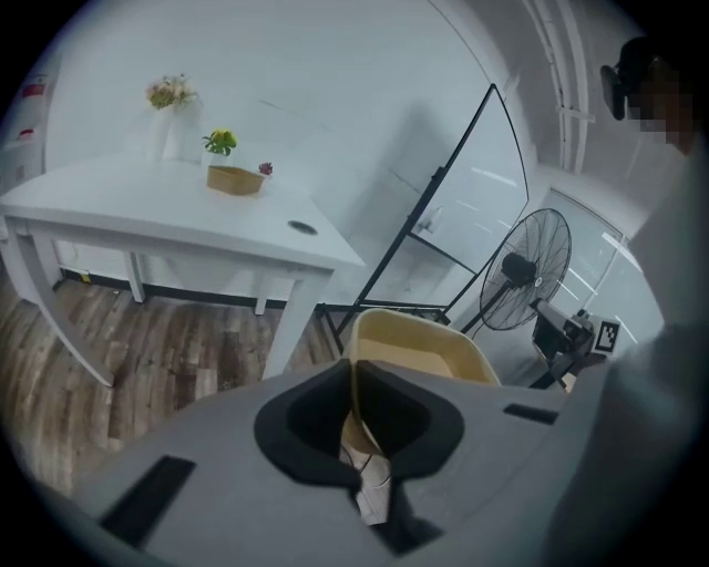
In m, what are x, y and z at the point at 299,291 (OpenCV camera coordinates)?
(-0.110, 0.028, 0.332)

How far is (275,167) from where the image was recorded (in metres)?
0.597

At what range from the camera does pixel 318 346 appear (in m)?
1.011

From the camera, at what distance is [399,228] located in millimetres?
1085

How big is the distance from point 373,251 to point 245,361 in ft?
3.315

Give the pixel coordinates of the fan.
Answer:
(521,271)

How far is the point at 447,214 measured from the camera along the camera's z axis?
0.743m

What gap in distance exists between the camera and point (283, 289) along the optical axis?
101.8 cm

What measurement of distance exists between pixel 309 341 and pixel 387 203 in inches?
38.83

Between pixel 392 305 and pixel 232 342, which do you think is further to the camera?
pixel 392 305

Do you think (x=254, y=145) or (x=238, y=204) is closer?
(x=238, y=204)

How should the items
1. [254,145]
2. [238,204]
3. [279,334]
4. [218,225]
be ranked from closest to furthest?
[218,225] < [238,204] < [279,334] < [254,145]

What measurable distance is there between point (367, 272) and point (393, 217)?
441mm

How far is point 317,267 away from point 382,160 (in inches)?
30.66

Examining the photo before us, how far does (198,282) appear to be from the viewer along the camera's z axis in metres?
0.741

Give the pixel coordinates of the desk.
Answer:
[167,212]

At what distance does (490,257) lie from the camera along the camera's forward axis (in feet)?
4.347

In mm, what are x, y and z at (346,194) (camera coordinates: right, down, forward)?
(-35, -436, 805)

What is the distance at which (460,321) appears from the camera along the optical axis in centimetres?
205.4
